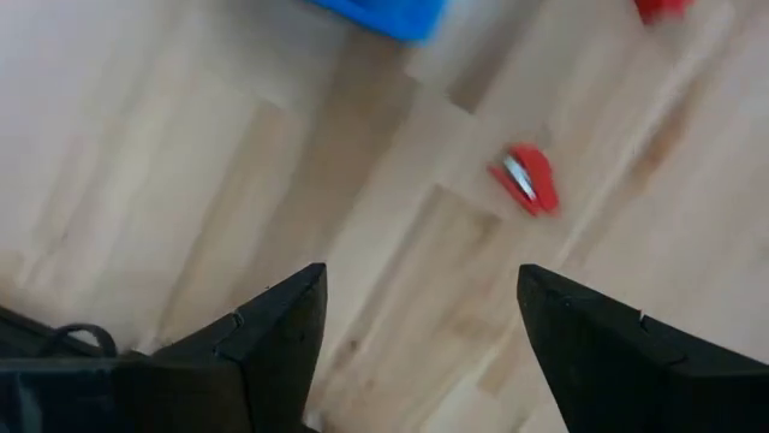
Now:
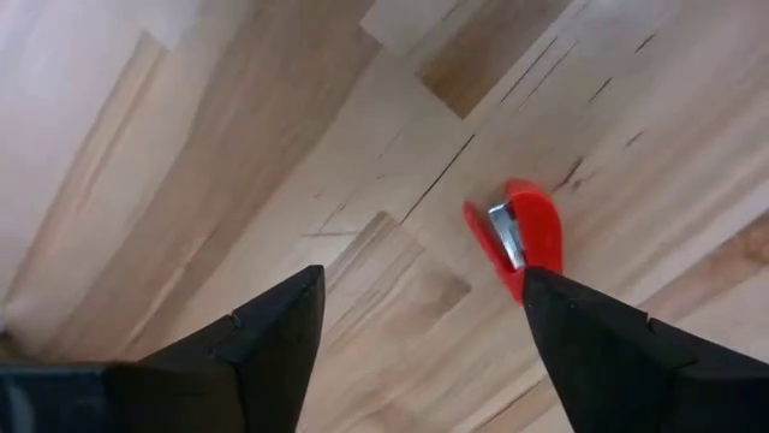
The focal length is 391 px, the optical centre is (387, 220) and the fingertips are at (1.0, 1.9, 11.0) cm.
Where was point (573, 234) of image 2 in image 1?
[556, 167]
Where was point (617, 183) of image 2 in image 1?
[574, 129]
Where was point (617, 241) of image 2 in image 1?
[582, 165]
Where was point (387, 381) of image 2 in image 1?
[458, 301]
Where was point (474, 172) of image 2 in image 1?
[487, 143]
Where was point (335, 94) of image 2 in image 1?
[390, 126]
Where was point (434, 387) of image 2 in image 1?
[491, 297]
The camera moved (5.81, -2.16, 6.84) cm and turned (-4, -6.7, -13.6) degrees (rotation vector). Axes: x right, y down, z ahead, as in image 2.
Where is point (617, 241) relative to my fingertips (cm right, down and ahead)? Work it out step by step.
In image 1: (582, 165)
Lens distortion: small
Without the rotation = (582, 165) rotated by (4, 6.7, 13.6) degrees = (656, 189)
Shift in y = 189 - 241 = -52 px
Pixels from centre = 189 - 220 = -31 px
Depth = (focal length * move down - pixels from centre * move ahead) / shift = (391 * (-2.16) - (-31) * 6.84) / (-52) = (-844.56 - (-212.04)) / (-52) = -632.52 / (-52) = 12.2 cm
Right of the camera = (x - centre x) * depth / focal length = (617 - 387) * 12.2 / 391 = 7.2 cm
Down from the camera = (y - centre y) * depth / focal length = (241 - 220) * 12.2 / 391 = 0.7 cm
From the fingertips = (right, down, depth) - fingertips = (7.2, 0.7, 12.2) - (1.0, 1.9, 11.0) = (6.2, -1.2, 1.2) cm
If I closed now, would that point be between the fingertips? no
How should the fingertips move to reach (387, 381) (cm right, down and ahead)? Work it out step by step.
In image 1: (458, 301)
Lens distortion: small
Without the rotation = (458, 301) rotated by (4, 6.7, 13.6) degrees = (486, 295)
Shift in x = 486 - 387 = 99 px
Pixels from centre = 486 - 387 = 99 px
Depth = (focal length * move right - pixels from centre * move ahead) / shift = (391 * 5.81 - 99 * 6.84) / 99 = (2271.71 - 677.16) / 99 = 1594.55 / 99 = 16.1 cm
Right of the camera = (x - centre x) * depth / focal length = (387 - 387) * 16.1 / 391 = 0.0 cm
Down from the camera = (y - centre y) * depth / focal length = (381 - 220) * 16.1 / 391 = 6.6 cm
From the fingertips = (right, down, depth) - fingertips = (0.0, 6.6, 16.1) - (1.0, 1.9, 11.0) = (-1.0, 4.7, 5.1) cm
If I closed now, would that point be between the fingertips? no
